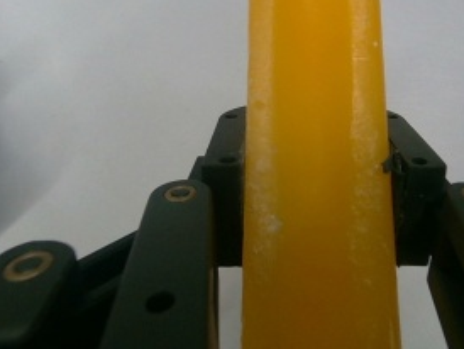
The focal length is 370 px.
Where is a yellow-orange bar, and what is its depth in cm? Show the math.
Location: (317, 265)
Opposite edges: (246, 145), (386, 145)
Apparent size = 386 - 246 = 140 px
Actual size ~ 3.1 cm
Distance from the camera = focal length * actual size / apparent size = 370 * 3.1 / 140 = 8.2 cm
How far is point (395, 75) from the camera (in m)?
0.20
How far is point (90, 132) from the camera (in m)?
0.18
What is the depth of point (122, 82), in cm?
18.8
